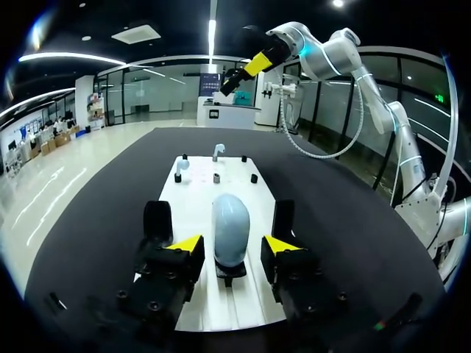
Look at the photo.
Query: Before I pick it up, is the pale blue earbud case at pixel x=229, y=228 wider than 50 millimeters?
Result: No
Query: Range to the pale blue earbud case at pixel x=229, y=228? [mm]
Result: 86 millimeters
